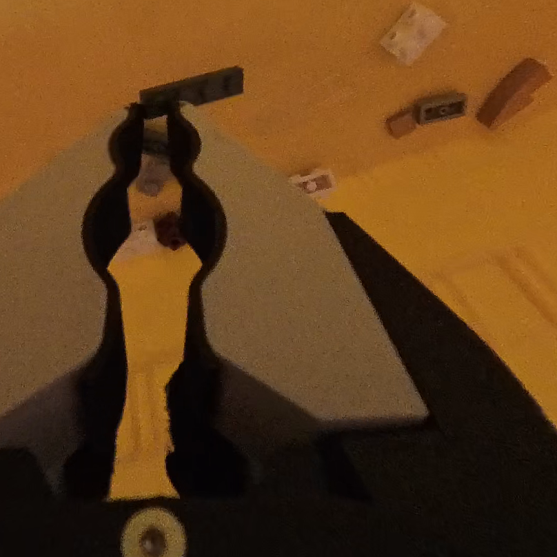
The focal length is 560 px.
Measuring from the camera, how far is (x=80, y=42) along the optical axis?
0.148 m

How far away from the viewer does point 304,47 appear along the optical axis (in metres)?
0.171

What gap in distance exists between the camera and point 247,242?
0.091 meters

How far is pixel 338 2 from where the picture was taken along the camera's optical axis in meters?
0.163

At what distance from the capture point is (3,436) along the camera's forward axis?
0.064 meters

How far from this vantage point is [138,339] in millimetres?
185

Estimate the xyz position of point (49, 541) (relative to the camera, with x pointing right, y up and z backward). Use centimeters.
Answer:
(-2.1, -2.3, -5.3)

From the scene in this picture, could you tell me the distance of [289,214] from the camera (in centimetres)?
9.9

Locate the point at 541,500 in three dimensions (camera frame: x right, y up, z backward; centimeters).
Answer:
(2.5, -2.1, -7.0)

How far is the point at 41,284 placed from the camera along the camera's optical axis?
0.259 feet

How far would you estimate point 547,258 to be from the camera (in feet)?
0.597
